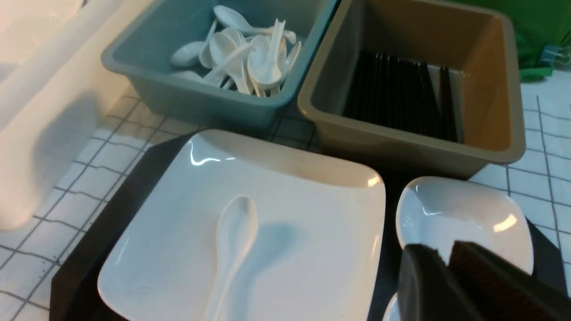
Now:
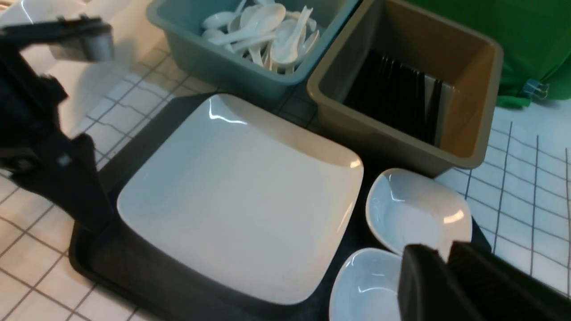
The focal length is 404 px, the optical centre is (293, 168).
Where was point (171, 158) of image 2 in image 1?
[157, 217]
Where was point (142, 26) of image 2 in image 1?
[102, 76]
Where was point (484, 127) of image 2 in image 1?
[514, 109]
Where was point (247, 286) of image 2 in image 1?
out of view
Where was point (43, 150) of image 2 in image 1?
moved
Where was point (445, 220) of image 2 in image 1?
[495, 228]
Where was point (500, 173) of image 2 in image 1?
[541, 157]
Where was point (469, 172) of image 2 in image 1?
[508, 164]
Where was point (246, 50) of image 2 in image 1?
[223, 78]
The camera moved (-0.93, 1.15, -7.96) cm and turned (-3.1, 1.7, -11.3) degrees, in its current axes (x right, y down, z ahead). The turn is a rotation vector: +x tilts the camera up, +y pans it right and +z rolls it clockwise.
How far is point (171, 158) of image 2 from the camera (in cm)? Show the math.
Match in image 1: (157, 217)
Lens distortion: small
Without the rotation = (157, 217) rotated by (3.1, -1.7, 11.3) degrees = (139, 167)
Parallax in x = 139 − 171 = -32 px
Pixels from centre = 139 − 293 = -154 px
Depth = (focal length × move right − pixels from centre × move ahead) / parallax = (404 × (-0.93) − (-154) × (-7.96)) / (-32) = (-375.72 − 1225.84) / (-32) = -1601.56 / (-32) = 50.0 cm
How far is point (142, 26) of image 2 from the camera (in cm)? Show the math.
Match in image 1: (102, 76)
Lens distortion: small
Without the rotation = (102, 76) rotated by (3.1, -1.7, 11.3) degrees = (109, 13)
Parallax in x = 109 − 142 = -33 px
Pixels from centre = 109 − 293 = -184 px
Depth = (focal length × move right − pixels from centre × move ahead) / parallax = (404 × (-0.93) − (-184) × (-7.96)) / (-33) = (-375.72 − 1464.64) / (-33) = -1840.36 / (-33) = 55.8 cm
